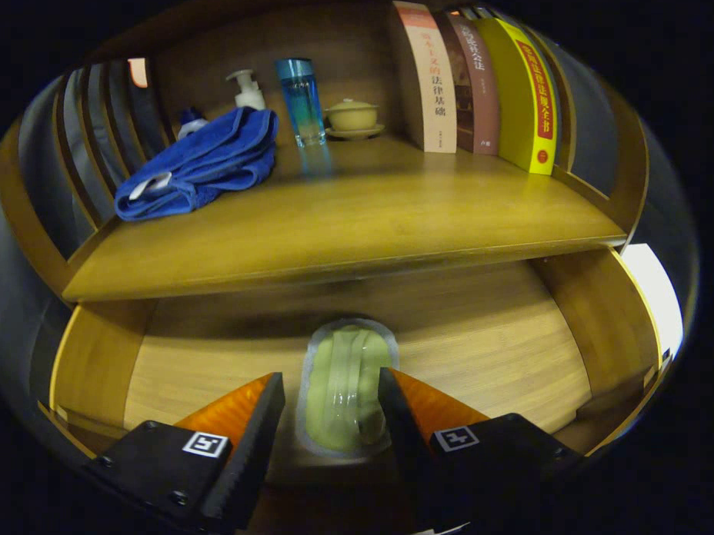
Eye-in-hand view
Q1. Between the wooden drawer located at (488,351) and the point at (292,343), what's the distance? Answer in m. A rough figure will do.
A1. 0.18

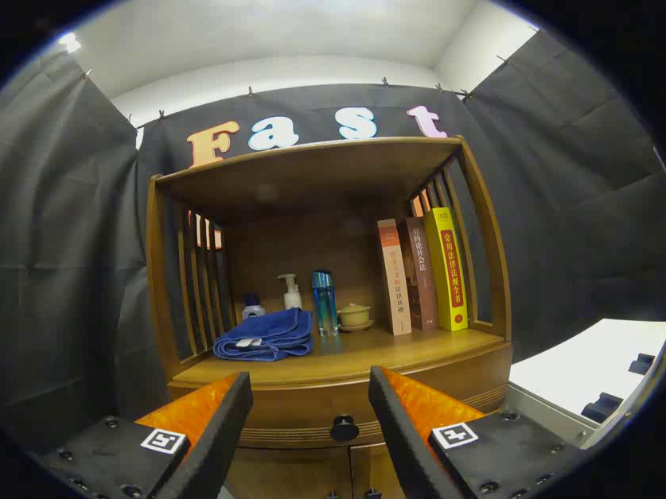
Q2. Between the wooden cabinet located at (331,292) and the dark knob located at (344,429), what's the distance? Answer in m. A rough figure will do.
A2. 0.43

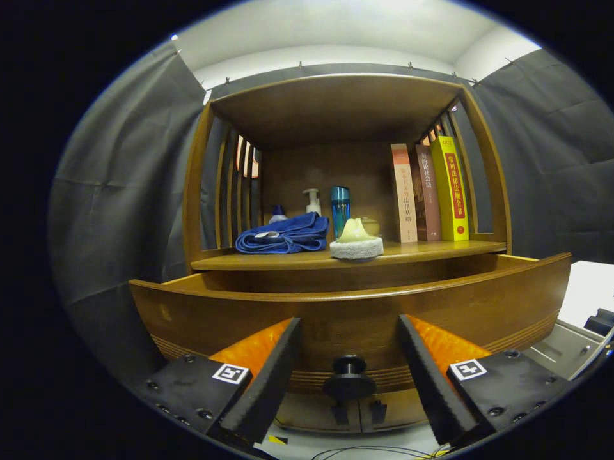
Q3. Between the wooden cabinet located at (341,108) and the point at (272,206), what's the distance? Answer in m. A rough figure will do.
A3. 0.42

